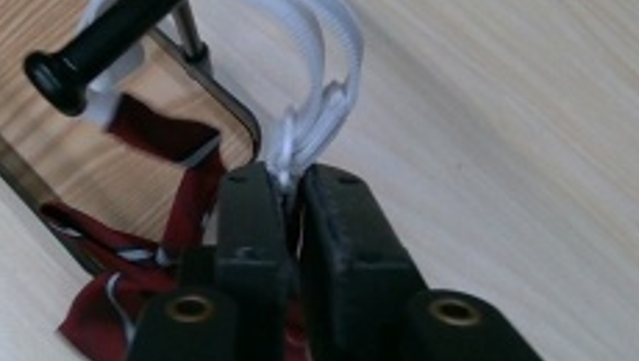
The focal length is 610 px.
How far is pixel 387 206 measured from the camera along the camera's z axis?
29.7cm

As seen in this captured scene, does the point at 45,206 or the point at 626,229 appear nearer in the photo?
the point at 45,206

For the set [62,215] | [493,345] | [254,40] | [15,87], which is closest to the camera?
[493,345]

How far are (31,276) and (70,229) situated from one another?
39 millimetres

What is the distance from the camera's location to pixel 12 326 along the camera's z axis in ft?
0.864

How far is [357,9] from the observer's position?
0.316 meters

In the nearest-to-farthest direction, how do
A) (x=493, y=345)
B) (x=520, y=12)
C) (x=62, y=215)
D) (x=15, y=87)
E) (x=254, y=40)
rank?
(x=493, y=345) < (x=62, y=215) < (x=15, y=87) < (x=254, y=40) < (x=520, y=12)

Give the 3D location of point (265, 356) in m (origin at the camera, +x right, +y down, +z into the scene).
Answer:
(-0.007, 0.022, 0.077)

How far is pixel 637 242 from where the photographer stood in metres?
0.308

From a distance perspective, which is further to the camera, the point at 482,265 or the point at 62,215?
the point at 482,265

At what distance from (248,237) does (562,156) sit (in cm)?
26.3

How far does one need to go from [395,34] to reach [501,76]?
0.056m

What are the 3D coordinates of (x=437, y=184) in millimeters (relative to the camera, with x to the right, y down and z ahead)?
(55, 2, 303)

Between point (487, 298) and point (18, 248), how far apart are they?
0.221 m

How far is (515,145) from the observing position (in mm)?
311

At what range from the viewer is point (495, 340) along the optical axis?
2.67 inches

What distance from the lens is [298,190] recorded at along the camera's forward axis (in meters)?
0.112

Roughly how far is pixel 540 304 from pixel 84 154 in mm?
223

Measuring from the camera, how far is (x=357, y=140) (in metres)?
0.302

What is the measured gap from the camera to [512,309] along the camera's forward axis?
11.62 inches

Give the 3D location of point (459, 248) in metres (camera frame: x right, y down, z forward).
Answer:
(0.064, 0.032, 0.298)

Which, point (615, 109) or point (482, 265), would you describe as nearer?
point (482, 265)

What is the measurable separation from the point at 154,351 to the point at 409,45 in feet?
0.903
